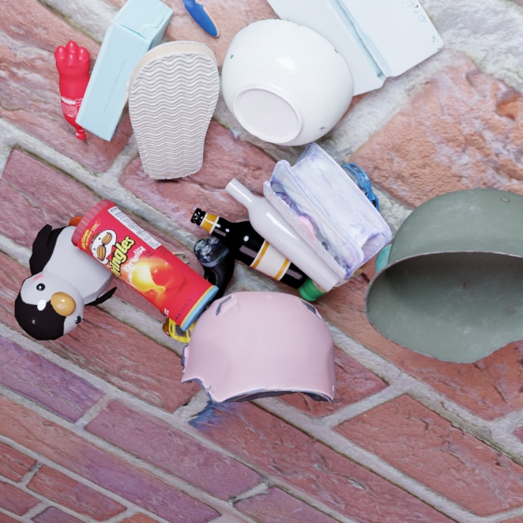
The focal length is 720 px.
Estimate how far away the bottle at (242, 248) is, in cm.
102.9
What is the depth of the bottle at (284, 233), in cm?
98.1
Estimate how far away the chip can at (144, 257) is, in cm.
106.9
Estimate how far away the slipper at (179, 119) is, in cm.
87.7
